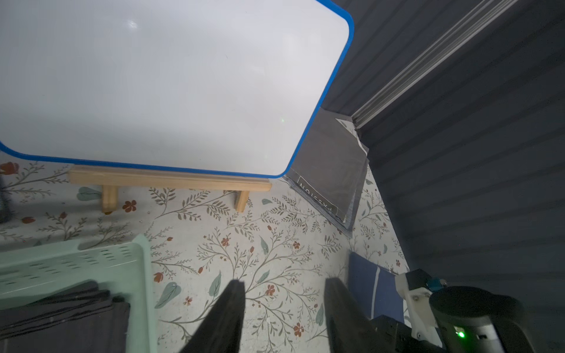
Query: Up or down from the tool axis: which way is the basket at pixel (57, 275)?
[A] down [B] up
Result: [A] down
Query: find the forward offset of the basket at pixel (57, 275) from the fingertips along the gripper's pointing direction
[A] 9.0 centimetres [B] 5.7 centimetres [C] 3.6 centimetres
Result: [A] 9.0 centimetres
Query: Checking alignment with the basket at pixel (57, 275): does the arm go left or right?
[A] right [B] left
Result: [B] left
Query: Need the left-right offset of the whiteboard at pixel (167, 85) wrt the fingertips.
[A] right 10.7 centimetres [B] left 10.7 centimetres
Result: [B] left 10.7 centimetres
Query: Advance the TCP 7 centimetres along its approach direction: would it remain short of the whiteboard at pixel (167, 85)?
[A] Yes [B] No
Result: [A] Yes
